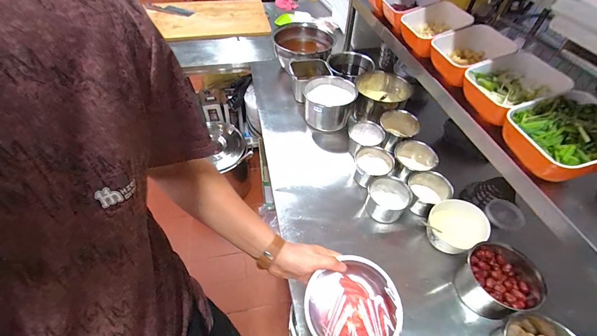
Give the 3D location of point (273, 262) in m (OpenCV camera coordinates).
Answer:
(-0.045, 0.167, 0.491)

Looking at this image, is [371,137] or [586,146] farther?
[371,137]

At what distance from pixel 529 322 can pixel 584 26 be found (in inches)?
23.03

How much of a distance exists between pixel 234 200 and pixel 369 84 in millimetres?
870

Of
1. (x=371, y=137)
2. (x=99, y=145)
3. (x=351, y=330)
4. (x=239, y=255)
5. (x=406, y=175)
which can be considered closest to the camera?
(x=99, y=145)

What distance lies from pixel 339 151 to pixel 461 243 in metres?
0.484

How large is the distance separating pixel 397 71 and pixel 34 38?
1.154m

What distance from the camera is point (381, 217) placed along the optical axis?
0.794 m

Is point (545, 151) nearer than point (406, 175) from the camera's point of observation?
Yes

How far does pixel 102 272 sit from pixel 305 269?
314 mm

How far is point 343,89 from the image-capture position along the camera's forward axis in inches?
41.79

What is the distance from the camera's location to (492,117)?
619mm

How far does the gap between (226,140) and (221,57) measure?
1.572 ft

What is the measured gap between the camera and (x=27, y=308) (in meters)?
0.210

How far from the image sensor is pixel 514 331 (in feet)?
1.953

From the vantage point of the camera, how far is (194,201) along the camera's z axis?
0.486m

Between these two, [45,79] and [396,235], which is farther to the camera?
[396,235]

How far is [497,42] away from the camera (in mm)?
762

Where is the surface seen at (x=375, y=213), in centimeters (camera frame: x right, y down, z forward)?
(21.8, 12.8, 79.0)

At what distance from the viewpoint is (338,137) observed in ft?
3.446

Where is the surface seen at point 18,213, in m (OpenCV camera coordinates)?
(-0.187, 0.030, 0.186)

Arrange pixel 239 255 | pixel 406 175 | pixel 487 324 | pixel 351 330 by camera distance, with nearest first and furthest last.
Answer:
1. pixel 351 330
2. pixel 487 324
3. pixel 406 175
4. pixel 239 255

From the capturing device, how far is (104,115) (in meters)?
0.219
